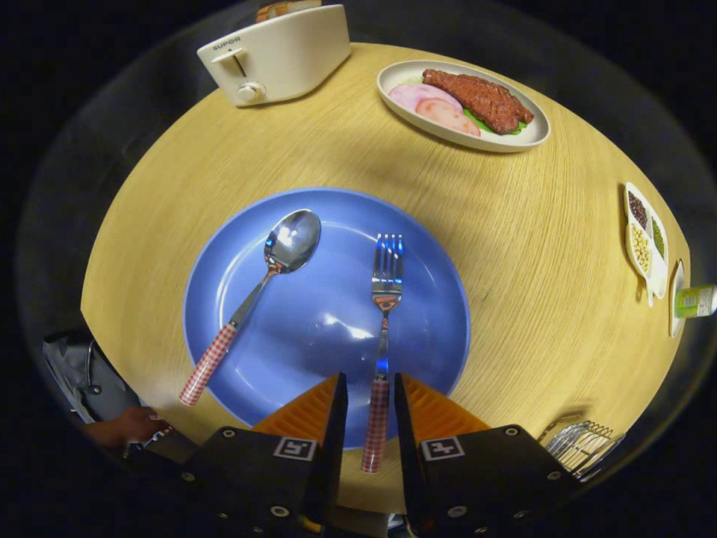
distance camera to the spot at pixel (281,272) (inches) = 7.0
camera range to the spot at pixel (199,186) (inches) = 8.4
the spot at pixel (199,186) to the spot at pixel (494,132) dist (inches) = 12.8
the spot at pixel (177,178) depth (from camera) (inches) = 8.7
